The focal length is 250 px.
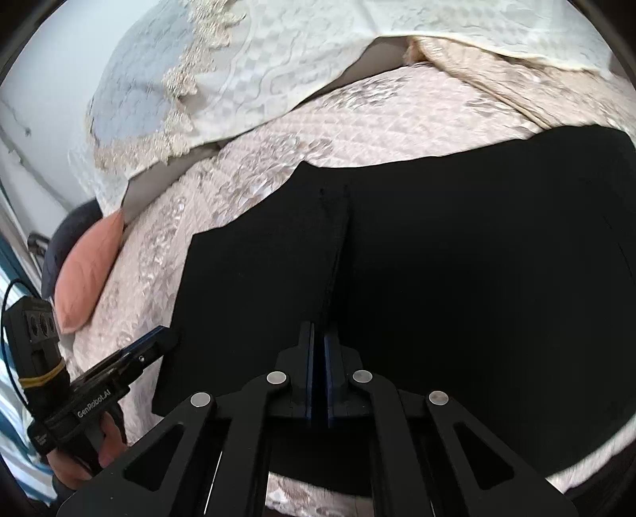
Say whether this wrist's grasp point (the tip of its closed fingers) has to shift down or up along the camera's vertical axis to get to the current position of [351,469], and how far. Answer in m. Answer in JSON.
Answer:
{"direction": "down", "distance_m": 0.060}

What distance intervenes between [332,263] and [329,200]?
57 millimetres

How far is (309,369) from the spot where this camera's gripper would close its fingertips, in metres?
0.05

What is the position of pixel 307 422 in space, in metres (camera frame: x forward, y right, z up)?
(0.061, -0.003, -0.046)

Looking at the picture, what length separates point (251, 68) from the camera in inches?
14.20

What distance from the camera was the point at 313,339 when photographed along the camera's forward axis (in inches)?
3.91

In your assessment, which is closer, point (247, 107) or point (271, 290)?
point (271, 290)

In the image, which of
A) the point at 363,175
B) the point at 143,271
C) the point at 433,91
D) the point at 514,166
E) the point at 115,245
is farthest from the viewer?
the point at 115,245

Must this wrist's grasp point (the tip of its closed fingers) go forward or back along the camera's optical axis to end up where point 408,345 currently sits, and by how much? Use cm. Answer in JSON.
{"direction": "back", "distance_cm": 2.4}

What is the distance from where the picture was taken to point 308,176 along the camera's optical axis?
0.20 metres

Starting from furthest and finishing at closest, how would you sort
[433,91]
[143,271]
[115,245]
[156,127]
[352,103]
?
[115,245] > [156,127] > [143,271] > [352,103] > [433,91]

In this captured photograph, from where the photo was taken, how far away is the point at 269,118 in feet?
1.43

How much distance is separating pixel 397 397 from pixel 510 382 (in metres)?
0.06

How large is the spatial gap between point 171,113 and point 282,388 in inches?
26.78

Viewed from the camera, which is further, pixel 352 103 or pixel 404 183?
pixel 352 103

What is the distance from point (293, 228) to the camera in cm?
17.9

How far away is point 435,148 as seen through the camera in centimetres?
17.3

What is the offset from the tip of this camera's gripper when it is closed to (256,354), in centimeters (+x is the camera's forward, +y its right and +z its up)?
(1.2, -3.8, -1.8)

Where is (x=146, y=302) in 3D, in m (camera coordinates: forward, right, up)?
(0.311, -0.267, -0.054)

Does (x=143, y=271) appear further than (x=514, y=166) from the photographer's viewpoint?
Yes

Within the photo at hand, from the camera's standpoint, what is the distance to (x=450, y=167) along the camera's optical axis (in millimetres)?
139

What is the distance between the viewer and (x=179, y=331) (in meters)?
0.18

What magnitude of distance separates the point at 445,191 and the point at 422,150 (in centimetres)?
7.2

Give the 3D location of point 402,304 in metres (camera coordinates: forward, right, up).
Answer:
(0.116, 0.043, -0.019)

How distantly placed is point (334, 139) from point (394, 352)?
24.5 centimetres

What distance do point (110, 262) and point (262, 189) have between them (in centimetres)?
63.3

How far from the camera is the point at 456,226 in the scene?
119 mm
